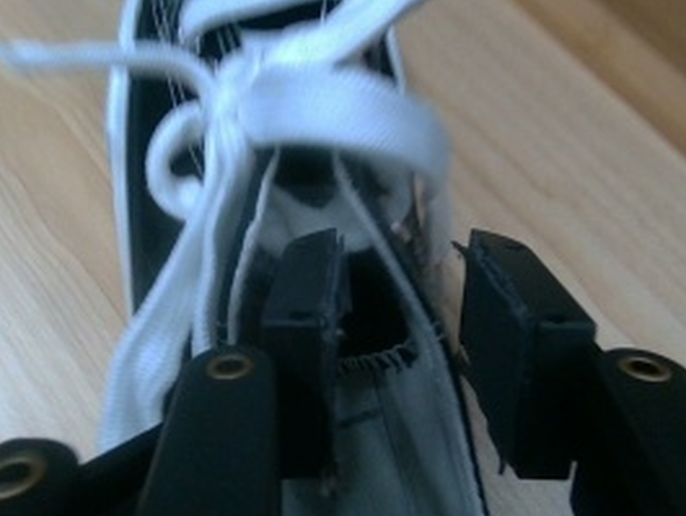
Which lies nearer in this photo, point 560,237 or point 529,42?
point 560,237

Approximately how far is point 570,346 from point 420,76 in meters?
0.160

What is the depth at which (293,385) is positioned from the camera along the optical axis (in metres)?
0.076

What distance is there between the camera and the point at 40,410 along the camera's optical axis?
15.2 centimetres

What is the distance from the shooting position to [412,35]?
221mm

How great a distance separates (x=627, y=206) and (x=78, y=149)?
19.0 cm

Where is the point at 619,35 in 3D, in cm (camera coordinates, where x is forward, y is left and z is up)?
(22.2, -11.1, 8.9)

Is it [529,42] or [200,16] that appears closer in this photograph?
[200,16]

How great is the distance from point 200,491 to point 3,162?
16.7cm

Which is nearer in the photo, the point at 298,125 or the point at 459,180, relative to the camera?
the point at 298,125

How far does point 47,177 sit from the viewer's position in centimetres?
17.9

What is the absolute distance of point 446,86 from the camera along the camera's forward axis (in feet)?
0.697

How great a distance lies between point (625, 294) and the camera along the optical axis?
0.612 ft

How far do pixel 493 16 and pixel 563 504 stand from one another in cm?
18.3

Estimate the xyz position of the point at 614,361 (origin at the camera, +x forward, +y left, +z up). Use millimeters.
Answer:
(72, -35, -13)

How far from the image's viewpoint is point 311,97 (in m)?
0.096

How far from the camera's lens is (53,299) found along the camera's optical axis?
0.538 ft
